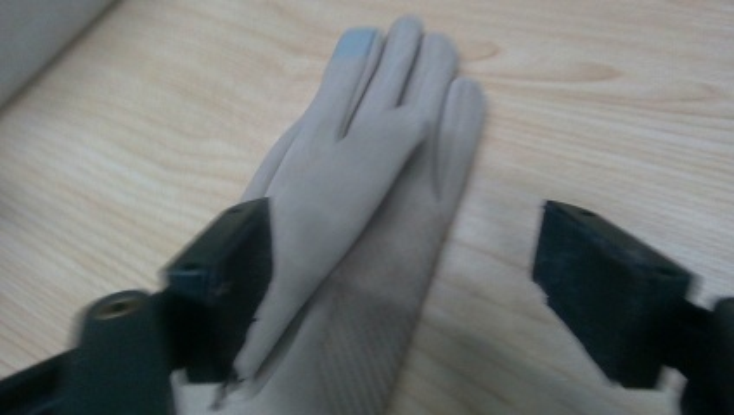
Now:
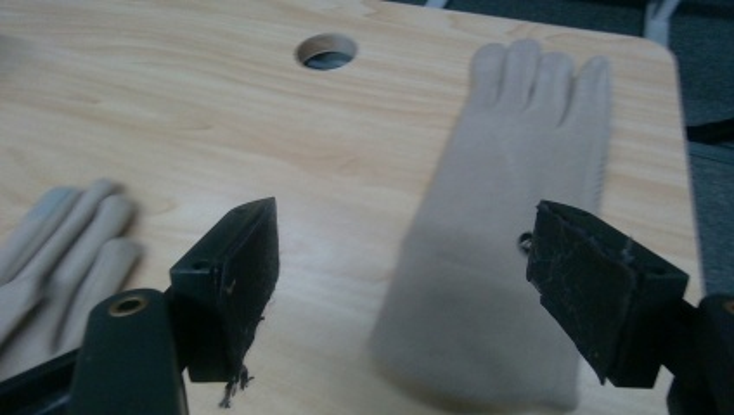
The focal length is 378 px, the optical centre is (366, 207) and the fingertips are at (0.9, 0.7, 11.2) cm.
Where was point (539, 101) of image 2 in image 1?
out of view
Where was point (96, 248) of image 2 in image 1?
[442, 87]
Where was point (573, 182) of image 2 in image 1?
out of view
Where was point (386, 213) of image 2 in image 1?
out of view
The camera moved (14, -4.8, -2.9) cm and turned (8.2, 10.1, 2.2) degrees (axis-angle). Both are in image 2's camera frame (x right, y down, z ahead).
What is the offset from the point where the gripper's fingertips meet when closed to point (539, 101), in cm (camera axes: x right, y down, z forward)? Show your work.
In image 1: out of view, so can't triangulate
Depth ≈ 23.0 cm
Right of the camera = (x - centre x) × depth / focal length = (539 - 366) × 23.0 / 378 = 10.5 cm
Down from the camera = (y - centre y) × depth / focal length = (101 - 207) × 23.0 / 378 = -6.4 cm
Offset = (right, down, depth) - fingertips = (10.5, -6.4, 23.0) - (0.9, 0.7, 11.2) = (9.6, -7.1, 11.8) cm
Between the fingers? no
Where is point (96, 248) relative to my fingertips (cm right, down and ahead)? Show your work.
In image 1: (442, 87)
Lens distortion: small
Without the rotation = (442, 87) rotated by (-8.2, -10.1, -2.2) degrees = (369, 145)
Parallax in x = 369 - 96 = 273 px
Pixels from centre = 369 - 366 = 3 px
Depth = (focal length × move right - pixels from centre × move ahead) / parallax = (378 × 14 - 3 × (-2.9)) / 273 = (5292 - (-8.7)) / 273 = 5300.7 / 273 = 19.4 cm
Right of the camera = (x - centre x) × depth / focal length = (96 - 366) × 19.4 / 378 = -13.9 cm
Down from the camera = (y - centre y) × depth / focal length = (248 - 207) × 19.4 / 378 = 2.1 cm
Offset = (right, down, depth) - fingertips = (-13.9, 2.1, 19.4) - (0.9, 0.7, 11.2) = (-14.8, 1.4, 8.2) cm
Between the fingers? no
